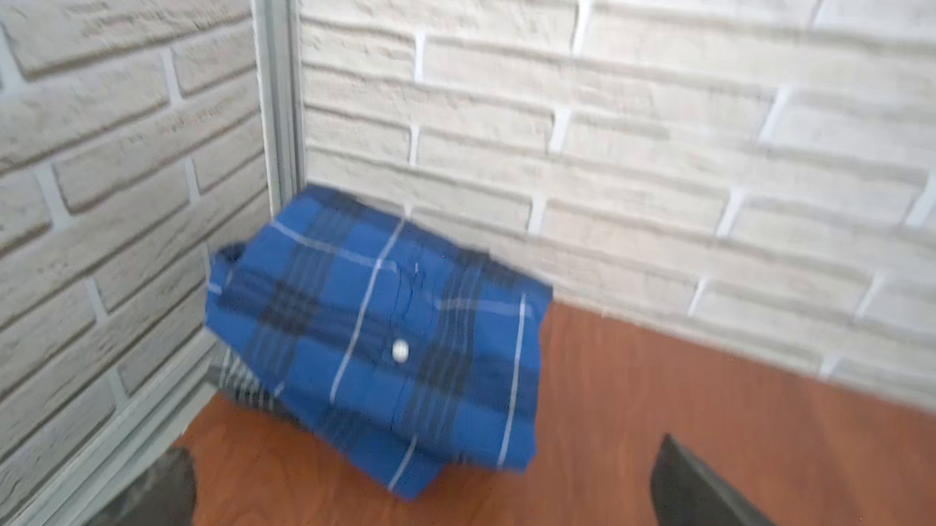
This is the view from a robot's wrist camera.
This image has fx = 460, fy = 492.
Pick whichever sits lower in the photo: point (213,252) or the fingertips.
the fingertips

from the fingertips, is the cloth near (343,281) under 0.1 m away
no

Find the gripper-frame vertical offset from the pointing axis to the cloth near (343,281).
0.125 m down

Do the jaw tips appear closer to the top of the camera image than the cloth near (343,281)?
no

